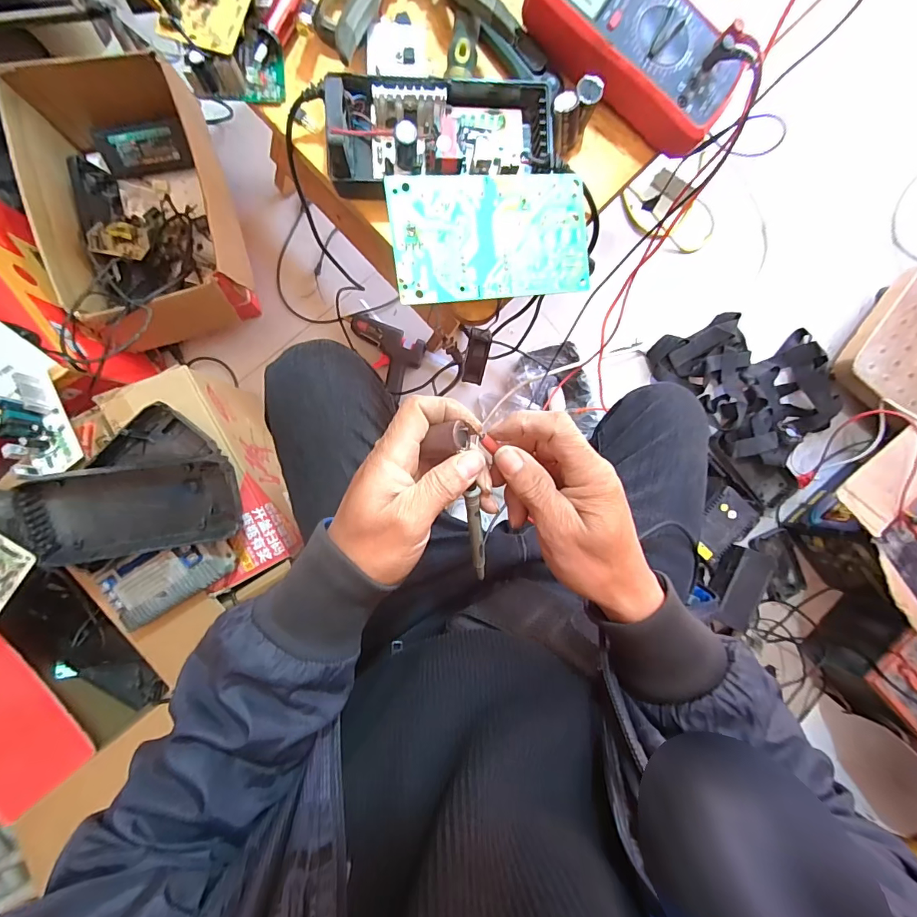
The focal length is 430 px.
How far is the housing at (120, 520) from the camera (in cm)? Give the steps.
Endpoints: (0, 531), (239, 490)
Physical span: about 29.3 cm
Span in the image = sqrt((239 - 0)^2 + (531 - 490)^2) = 242 px
Distance = focal length * physical span / span in the image = 430 * 29.3 / 242 = 52.1 cm
